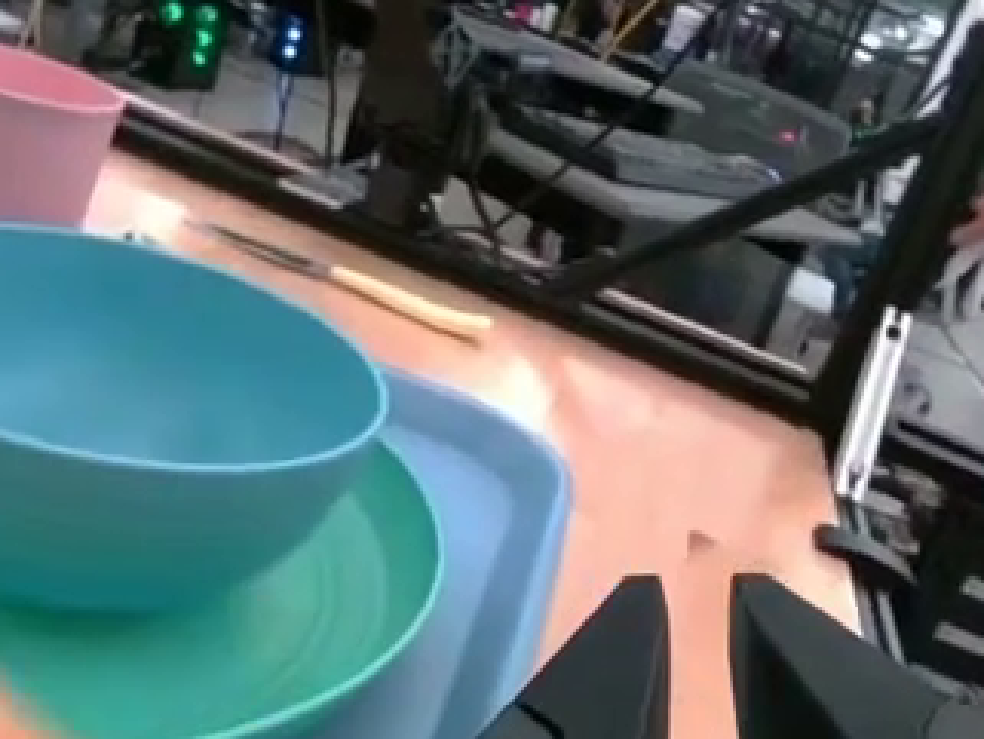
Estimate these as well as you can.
[request] Using clock directions with 12 straight ahead, is the cup nearer 3 o'clock or 9 o'clock for someone behind the camera facing the same way?
[reply] 9 o'clock
[request] In a selfie-style mirrored version of this photo, is the cup on the right side?
[reply] Yes
